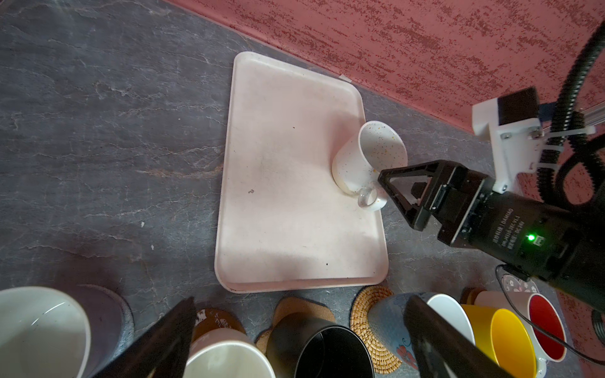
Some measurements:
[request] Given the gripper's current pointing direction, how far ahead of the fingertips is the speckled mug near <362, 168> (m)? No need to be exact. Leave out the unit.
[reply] 0.22
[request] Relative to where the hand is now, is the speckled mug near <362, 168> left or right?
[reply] right
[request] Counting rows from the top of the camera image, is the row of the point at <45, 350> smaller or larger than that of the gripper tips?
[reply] larger
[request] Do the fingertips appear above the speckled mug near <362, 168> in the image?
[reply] no
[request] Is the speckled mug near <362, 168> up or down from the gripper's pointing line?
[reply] down
